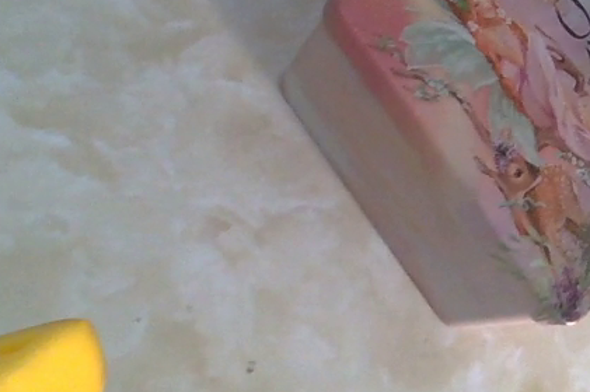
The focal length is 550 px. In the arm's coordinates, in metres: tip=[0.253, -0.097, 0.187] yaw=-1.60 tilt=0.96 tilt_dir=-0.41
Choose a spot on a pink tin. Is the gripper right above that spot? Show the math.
Pink tin: at (496, 132)
Going straight down, the gripper lands at: (184, 374)
Gap right in the image ≈ 0.105 m
Gap up in the image ≈ 0.101 m
Image right, in the arm's axes = (cos(yaw), sin(yaw)) = (cos(-1.60), sin(-1.60)) = (-0.029, -1.000)
Image up, in the arm's axes = (-sin(yaw), cos(yaw)) = (1.000, -0.029)
Move = gap right × image right + gap up × image up = 0.105 × (-0.029, -1.000) + 0.101 × (1.000, -0.029) = (0.098, -0.108) m
Goal = tip + move = (0.253, -0.097) + (0.098, -0.108) = (0.351, -0.205) m
Distance to move = √(0.098² + (-0.108)²) = 0.146 m
Lined up (within 0.02 m)? 0.146 ≥ 0.02, so no
